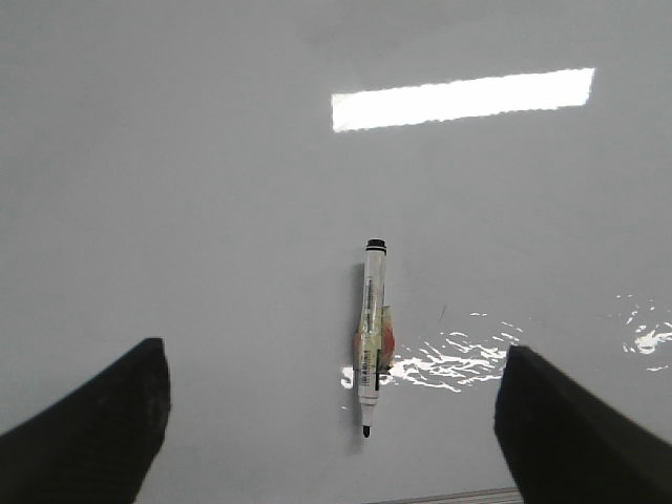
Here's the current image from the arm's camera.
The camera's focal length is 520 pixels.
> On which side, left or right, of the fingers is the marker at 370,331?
right
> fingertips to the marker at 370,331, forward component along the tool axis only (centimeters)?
22.3
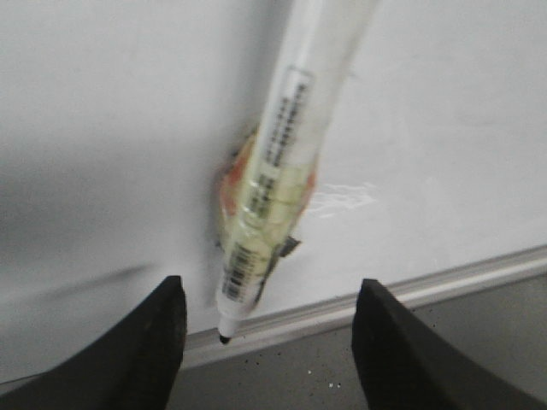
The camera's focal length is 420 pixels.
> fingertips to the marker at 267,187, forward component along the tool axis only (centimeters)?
0.5
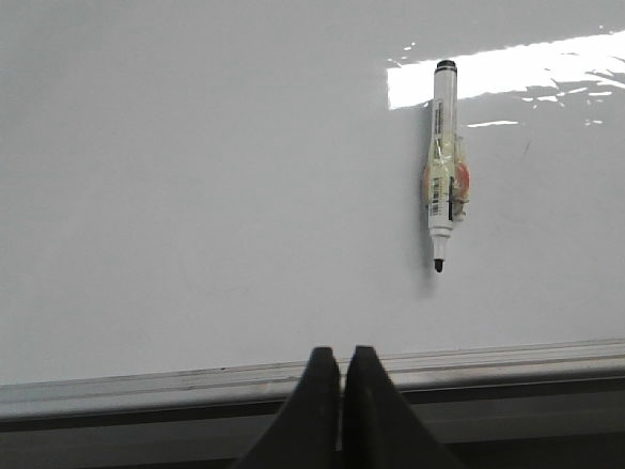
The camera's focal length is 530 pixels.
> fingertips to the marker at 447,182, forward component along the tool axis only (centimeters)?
21.2
